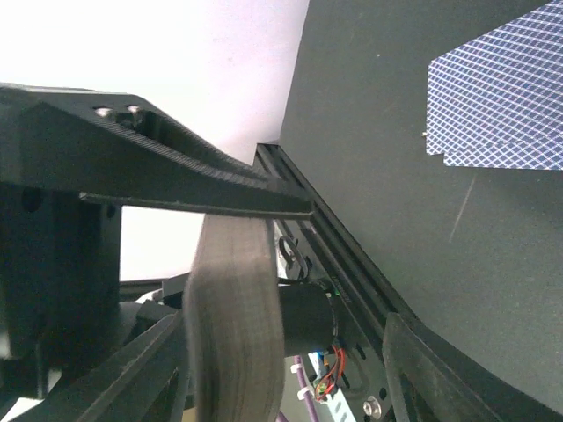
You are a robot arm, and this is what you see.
The spot at pixel x=356, y=310 is it farther from camera than the spot at pixel x=491, y=318? Reply YES or NO.
YES

whether the spot at pixel x=343, y=272 is farther from the viewer than the spot at pixel x=428, y=378
Reply YES or NO.
YES

What's the distance to the spot at pixel x=150, y=177 from the camera position?
From where the picture was taken, the spot at pixel x=150, y=177 is about 3.3 in away.

Depth comparison between the spot at pixel x=356, y=223 and the spot at pixel x=55, y=145: which is farther?
Of the two, the spot at pixel x=356, y=223 and the spot at pixel x=55, y=145, the farther is the spot at pixel x=356, y=223.

What is the distance between the spot at pixel x=356, y=223 and the spot at pixel x=356, y=310, measured point to point?
Going straight from the spot at pixel x=356, y=223 to the spot at pixel x=356, y=310 covers 2.9 in.

